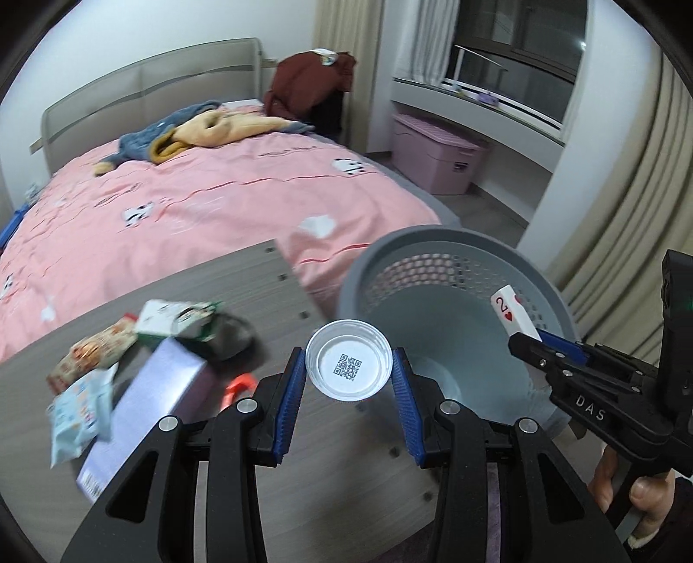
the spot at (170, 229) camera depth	39.9 centimeters
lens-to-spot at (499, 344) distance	33.5 centimeters
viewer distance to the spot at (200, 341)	17.3 centimeters
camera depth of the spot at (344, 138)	188.1 centimeters
